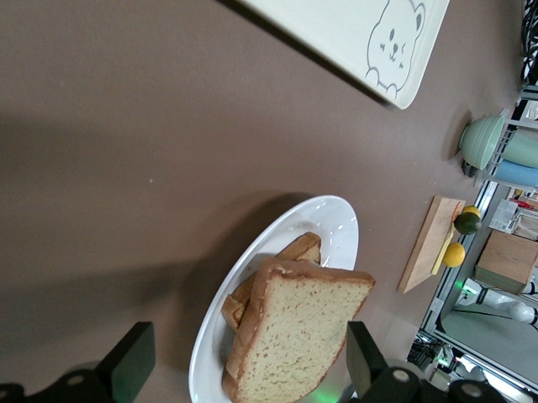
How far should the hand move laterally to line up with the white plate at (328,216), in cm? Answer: right by 6.2 centimetres
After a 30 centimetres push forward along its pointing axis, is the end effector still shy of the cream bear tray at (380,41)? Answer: nope
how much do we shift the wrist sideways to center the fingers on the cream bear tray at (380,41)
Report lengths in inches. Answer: right by 4.4 inches
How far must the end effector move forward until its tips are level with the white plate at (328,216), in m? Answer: 0.140 metres
